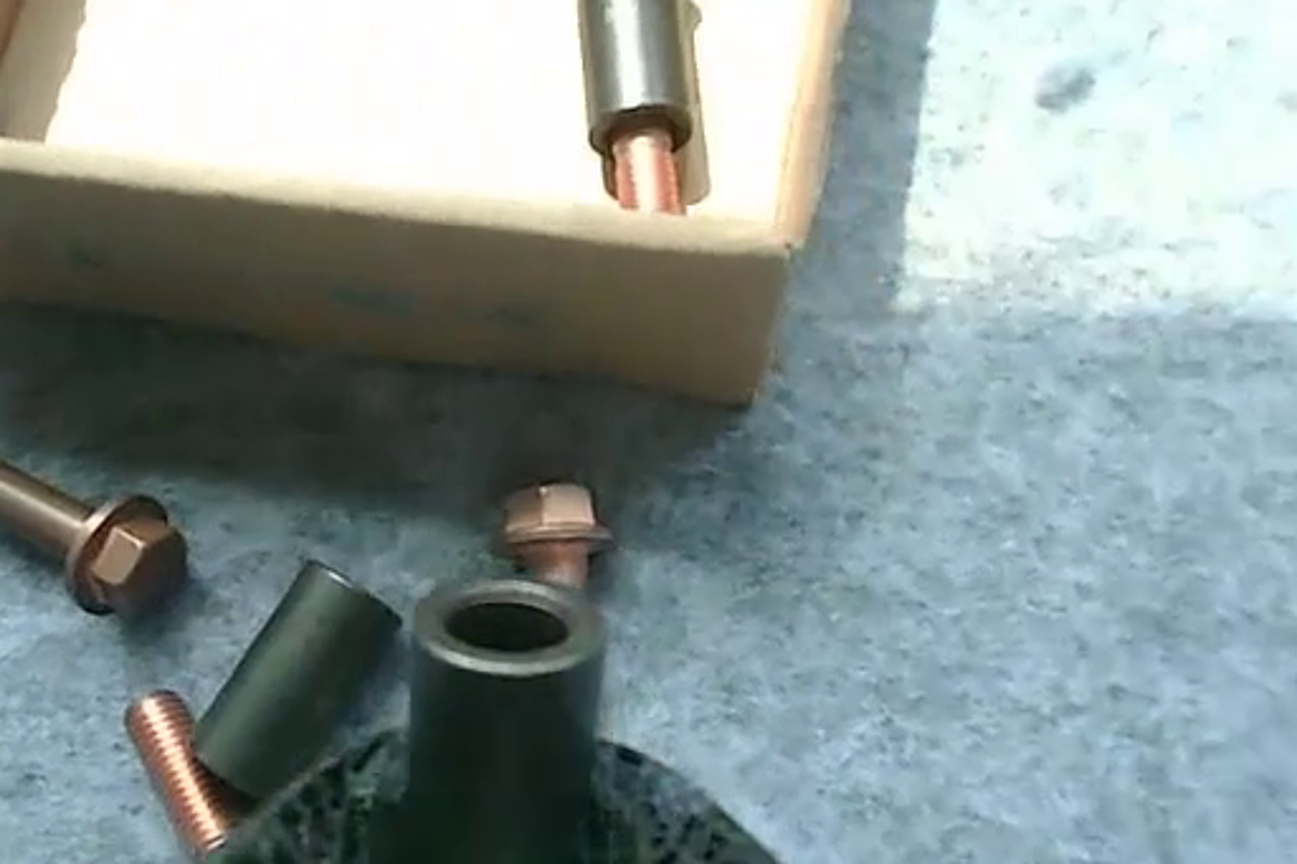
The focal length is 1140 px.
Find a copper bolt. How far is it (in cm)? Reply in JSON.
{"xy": [642, 155], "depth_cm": 19.0}
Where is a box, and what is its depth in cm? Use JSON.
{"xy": [320, 143], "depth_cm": 20.9}
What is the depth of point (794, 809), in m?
0.18
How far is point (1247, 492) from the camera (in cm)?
18.1
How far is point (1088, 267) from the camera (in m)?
0.19
